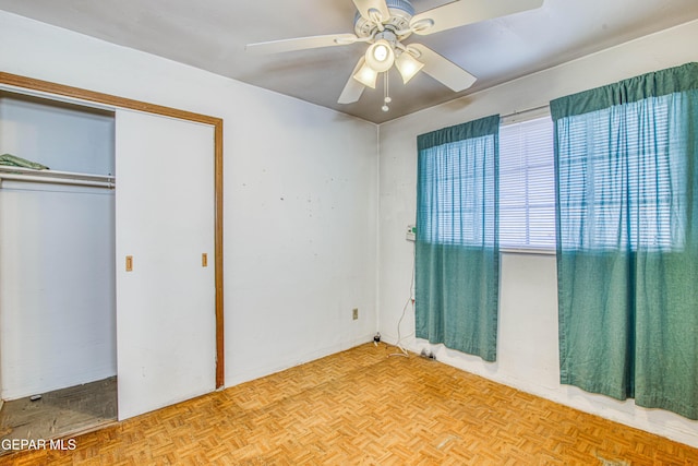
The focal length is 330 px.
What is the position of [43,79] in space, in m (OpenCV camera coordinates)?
(-1.85, -0.93, 1.98)

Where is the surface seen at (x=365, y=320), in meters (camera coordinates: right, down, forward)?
(0.19, 1.00, 3.76)

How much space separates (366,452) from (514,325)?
157 cm

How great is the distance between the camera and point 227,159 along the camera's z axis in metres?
2.72

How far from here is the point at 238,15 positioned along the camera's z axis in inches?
74.4

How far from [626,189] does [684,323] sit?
2.80 feet

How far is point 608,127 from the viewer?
85.9 inches

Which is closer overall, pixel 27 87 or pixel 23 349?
pixel 27 87

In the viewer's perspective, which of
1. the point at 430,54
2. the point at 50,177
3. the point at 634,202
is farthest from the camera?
the point at 50,177

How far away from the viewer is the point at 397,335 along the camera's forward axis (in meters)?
3.64

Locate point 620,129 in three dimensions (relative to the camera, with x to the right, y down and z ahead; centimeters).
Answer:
(176, -67, 213)

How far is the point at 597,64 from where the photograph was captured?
7.46 ft

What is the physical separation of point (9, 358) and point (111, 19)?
2.49 metres

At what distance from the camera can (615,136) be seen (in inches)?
84.6

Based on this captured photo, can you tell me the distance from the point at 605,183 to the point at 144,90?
128 inches

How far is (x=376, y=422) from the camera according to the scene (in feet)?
7.30

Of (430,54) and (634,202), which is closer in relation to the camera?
(430,54)

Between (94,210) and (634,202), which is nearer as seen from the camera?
(634,202)

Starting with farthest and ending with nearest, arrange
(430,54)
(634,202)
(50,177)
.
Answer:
(50,177), (634,202), (430,54)

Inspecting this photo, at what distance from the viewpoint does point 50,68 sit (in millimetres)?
2008

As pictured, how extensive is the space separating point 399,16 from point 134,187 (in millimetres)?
2010

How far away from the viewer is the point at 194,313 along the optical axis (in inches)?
100.0

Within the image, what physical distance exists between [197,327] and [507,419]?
2355 mm
